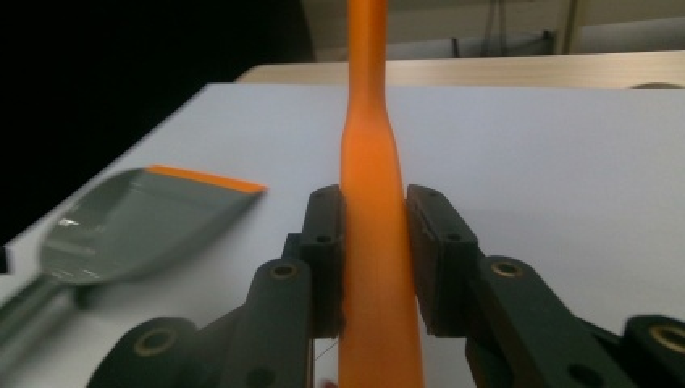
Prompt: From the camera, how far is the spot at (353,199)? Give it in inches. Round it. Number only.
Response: 4

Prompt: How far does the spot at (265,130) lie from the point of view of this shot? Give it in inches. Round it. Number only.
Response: 16

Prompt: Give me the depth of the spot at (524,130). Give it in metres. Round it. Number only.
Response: 0.28

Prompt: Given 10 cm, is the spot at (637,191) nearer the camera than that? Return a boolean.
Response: false

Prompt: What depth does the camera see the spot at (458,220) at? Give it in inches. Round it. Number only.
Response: 3

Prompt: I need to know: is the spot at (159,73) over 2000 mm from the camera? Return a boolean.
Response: false

